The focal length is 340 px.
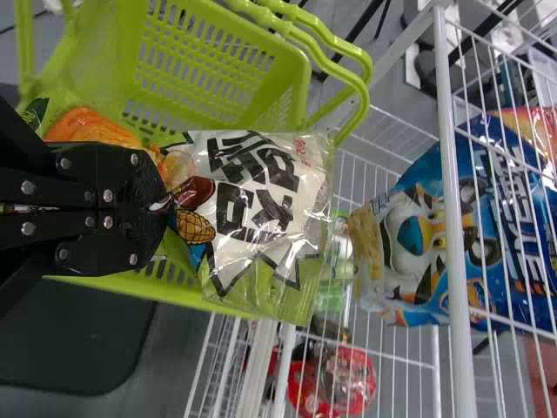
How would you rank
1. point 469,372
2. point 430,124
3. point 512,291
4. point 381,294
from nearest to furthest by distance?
point 469,372
point 512,291
point 381,294
point 430,124

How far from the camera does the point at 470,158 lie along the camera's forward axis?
1.393 ft

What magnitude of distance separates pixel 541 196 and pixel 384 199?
19.3 cm

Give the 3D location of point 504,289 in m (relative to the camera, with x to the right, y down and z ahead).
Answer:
(0.234, 0.087, 0.358)

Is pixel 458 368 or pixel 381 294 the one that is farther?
pixel 381 294

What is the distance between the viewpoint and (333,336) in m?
0.698

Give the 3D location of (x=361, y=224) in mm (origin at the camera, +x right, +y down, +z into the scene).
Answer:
(123, 27, 535)

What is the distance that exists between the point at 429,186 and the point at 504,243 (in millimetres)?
120

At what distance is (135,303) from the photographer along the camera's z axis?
0.683 meters

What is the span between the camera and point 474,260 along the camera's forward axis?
15.15 inches

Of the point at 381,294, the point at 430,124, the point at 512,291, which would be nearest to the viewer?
the point at 512,291

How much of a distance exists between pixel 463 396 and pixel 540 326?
21.0cm

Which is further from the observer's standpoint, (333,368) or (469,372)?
(333,368)

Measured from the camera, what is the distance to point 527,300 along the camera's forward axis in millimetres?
348

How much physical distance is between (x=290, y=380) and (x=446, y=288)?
0.351 metres

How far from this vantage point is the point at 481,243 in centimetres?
37.8

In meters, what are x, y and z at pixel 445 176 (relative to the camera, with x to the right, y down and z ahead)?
(0.132, -0.025, 0.278)

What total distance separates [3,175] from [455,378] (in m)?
0.240

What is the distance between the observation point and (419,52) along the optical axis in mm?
2195

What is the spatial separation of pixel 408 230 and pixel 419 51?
2.159 metres

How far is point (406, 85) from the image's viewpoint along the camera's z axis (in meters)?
2.019

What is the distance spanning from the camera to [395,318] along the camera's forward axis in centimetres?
49.2

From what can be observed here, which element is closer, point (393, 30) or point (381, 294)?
point (381, 294)
